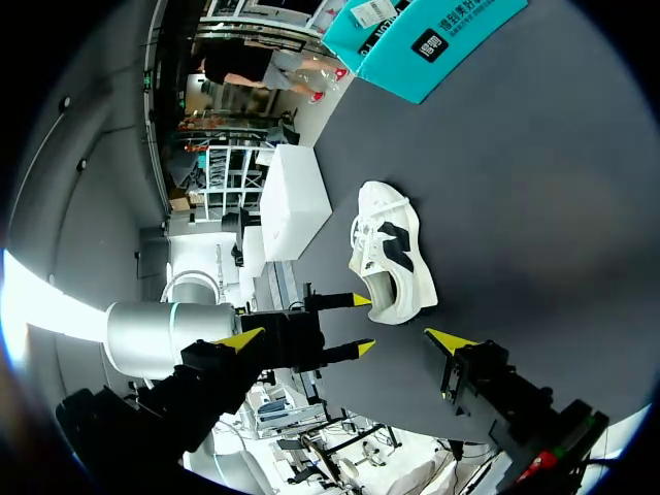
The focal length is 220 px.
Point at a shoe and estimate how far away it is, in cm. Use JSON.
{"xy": [386, 258], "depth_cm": 35.0}
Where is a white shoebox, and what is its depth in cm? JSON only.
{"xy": [294, 205], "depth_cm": 59.5}
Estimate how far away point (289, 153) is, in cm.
67.7
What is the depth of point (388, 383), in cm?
48.5
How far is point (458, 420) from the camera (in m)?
0.297
